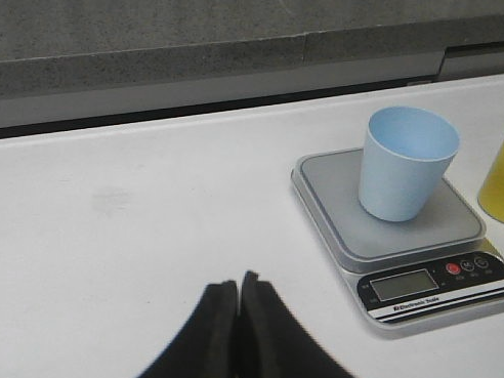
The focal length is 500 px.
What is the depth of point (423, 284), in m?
0.427
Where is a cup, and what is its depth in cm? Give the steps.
Position in the image: (411, 143)
Edges: (392, 221), (420, 108)
Apparent span = √((420 − 392)² + (221 − 108)²) = 116 px
Real span ≈ 10.1 cm
Distance = focal length × real span ÷ apparent span = 500 × 10.1 ÷ 116 = 43.5 cm
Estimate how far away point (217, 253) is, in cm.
47.1
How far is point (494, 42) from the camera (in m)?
0.684
